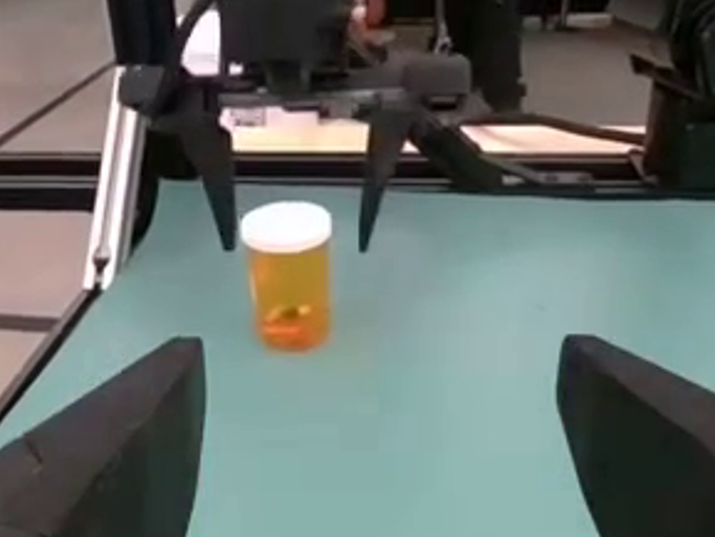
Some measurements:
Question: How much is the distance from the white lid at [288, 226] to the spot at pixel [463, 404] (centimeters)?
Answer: 11.9 cm.

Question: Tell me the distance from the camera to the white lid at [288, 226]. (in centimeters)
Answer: 39.6 cm.

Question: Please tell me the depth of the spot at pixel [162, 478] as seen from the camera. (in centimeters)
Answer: 8.4 cm.

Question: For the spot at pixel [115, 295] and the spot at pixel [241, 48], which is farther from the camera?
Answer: The spot at pixel [115, 295].

